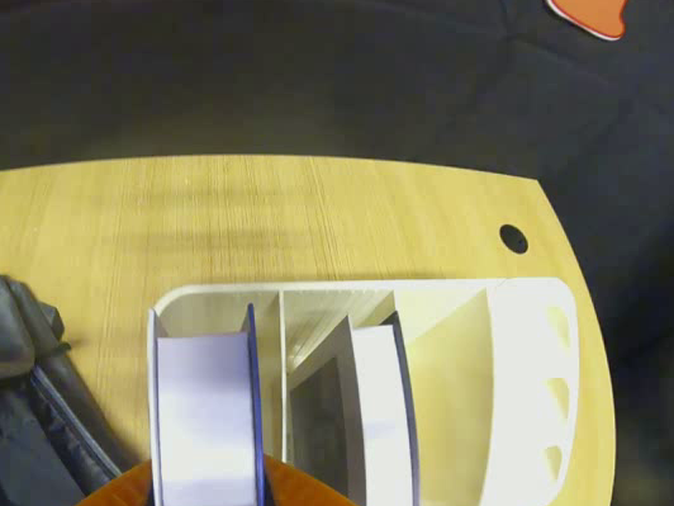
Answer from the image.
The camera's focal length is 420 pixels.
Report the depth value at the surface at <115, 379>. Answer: About 14.3 in
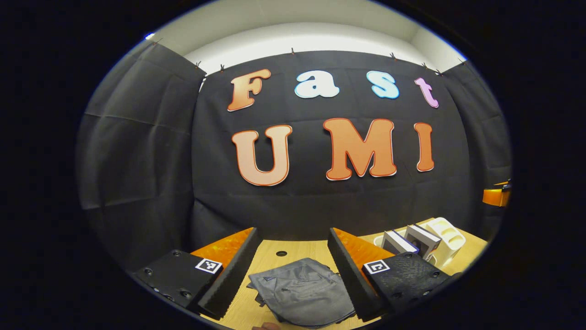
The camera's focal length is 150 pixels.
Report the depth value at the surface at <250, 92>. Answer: About 29.4 in
